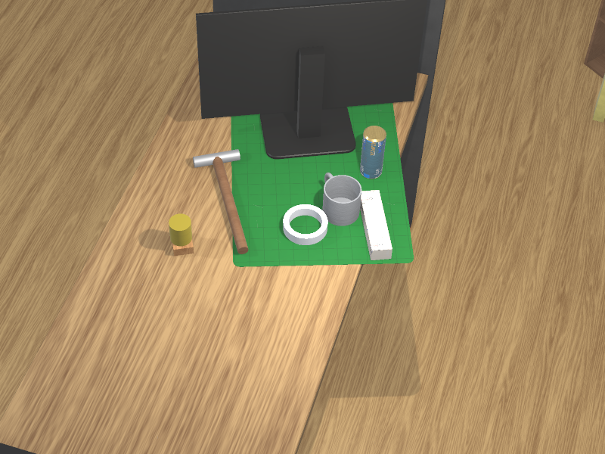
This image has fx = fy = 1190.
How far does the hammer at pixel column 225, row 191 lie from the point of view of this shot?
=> Approx. 2.76 meters.
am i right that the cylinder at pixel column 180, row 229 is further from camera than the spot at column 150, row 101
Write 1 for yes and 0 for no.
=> 0
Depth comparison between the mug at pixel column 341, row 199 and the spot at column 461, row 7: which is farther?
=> The spot at column 461, row 7.
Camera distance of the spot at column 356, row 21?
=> Approx. 2.67 meters.
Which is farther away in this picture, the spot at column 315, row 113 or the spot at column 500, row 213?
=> The spot at column 500, row 213.
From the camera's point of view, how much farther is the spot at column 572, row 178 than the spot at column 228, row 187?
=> Approx. 0.95 meters.
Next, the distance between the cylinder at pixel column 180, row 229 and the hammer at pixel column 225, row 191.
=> Approx. 0.19 meters.
